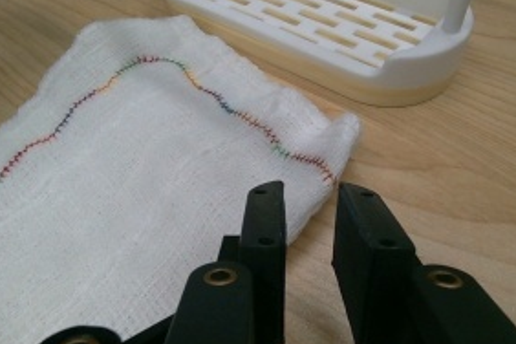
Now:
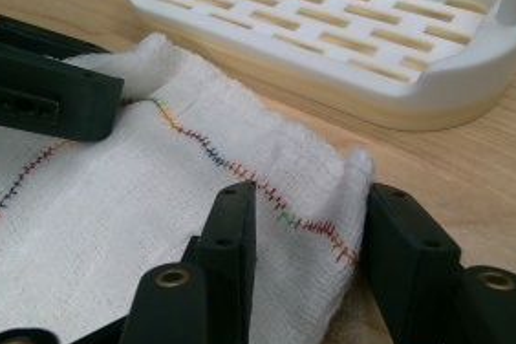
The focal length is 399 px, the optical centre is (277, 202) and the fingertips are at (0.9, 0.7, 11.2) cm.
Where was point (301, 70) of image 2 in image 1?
[298, 53]
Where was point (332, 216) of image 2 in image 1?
[320, 153]
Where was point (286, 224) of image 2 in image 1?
[278, 154]
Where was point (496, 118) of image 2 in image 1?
[440, 102]
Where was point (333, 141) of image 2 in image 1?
[321, 107]
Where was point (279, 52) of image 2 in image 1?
[282, 39]
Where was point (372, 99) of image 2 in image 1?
[350, 78]
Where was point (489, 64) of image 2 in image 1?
[434, 57]
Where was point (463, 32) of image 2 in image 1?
[420, 37]
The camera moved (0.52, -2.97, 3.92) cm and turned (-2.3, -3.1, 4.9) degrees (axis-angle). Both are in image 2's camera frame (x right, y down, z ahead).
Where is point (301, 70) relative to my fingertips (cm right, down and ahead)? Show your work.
In image 1: (298, 53)
Lens distortion: small
With the camera's turn undone = (298, 53) rotated by (2.3, 3.1, -4.9) degrees = (306, 32)
Disparity in y = 32 − 70 = -38 px
Pixels from centre = 32 − 202 = -170 px
Depth = (focal length × move down − pixels from centre × move ahead) / disparity = (399 × (-2.97) − (-170) × 3.92) / (-38) = (-1185.03 − (-666.4)) / (-38) = -518.63 / (-38) = 13.6 cm
Right of the camera = (x − centre x) × depth / focal length = (301 − 277) × 13.6 / 399 = 0.8 cm
Down from the camera = (y − centre y) × depth / focal length = (70 − 202) × 13.6 / 399 = -4.5 cm
Offset = (right, down, depth) − fingertips = (0.8, -4.5, 13.6) − (0.9, 0.7, 11.2) = (-0.1, -5.2, 2.4) cm
Between the fingers? no
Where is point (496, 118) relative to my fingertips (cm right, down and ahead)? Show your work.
In image 1: (440, 102)
Lens distortion: small
With the camera's turn undone = (440, 102) rotated by (2.3, 3.1, -4.9) degrees = (458, 67)
Disparity in y = 67 − 118 = -51 px
Pixels from centre = 67 − 202 = -135 px
Depth = (focal length × move down − pixels from centre × move ahead) / disparity = (399 × (-2.97) − (-135) × 3.92) / (-51) = (-1185.03 − (-529.2)) / (-51) = -655.83 / (-51) = 12.9 cm
Right of the camera = (x − centre x) × depth / focal length = (496 − 277) × 12.9 / 399 = 7.1 cm
Down from the camera = (y − centre y) × depth / focal length = (118 − 202) × 12.9 / 399 = -2.7 cm
Offset = (right, down, depth) − fingertips = (7.1, -2.7, 12.9) − (0.9, 0.7, 11.2) = (6.2, -3.4, 1.7) cm
Between the fingers? no
